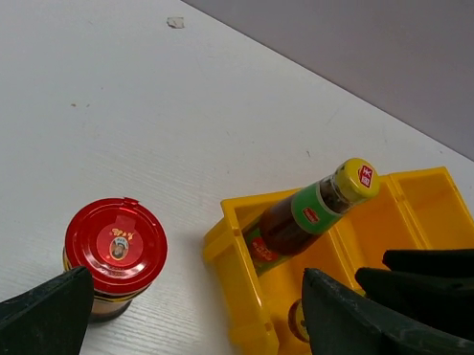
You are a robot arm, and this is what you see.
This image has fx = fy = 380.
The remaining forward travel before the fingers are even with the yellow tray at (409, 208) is 23.1 cm.
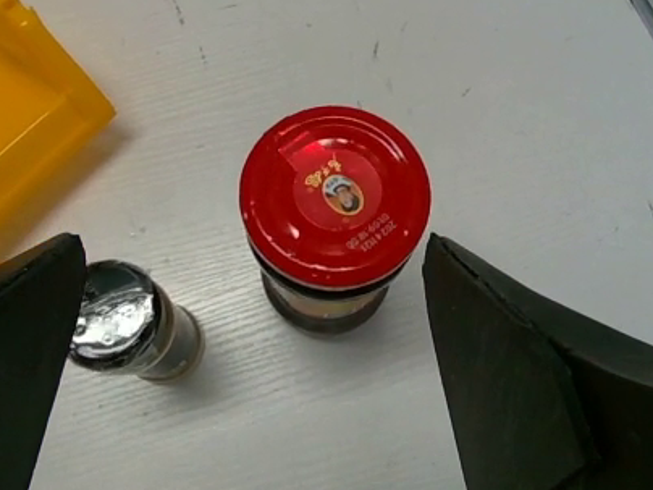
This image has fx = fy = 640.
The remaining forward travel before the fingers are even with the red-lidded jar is 5.3 cm.
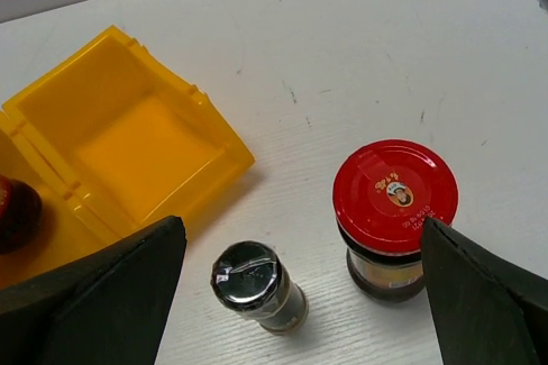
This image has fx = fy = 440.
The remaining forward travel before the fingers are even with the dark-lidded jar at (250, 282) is 3.0 cm.
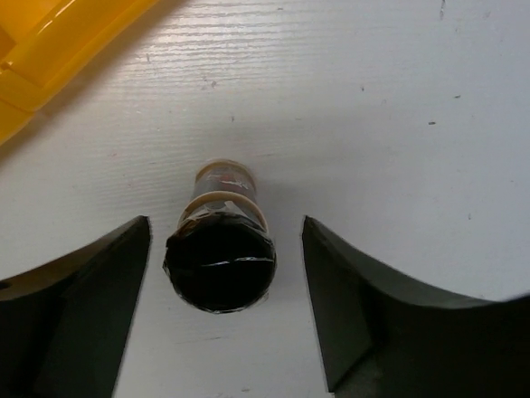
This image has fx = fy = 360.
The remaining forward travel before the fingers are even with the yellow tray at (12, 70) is 5.8 cm.
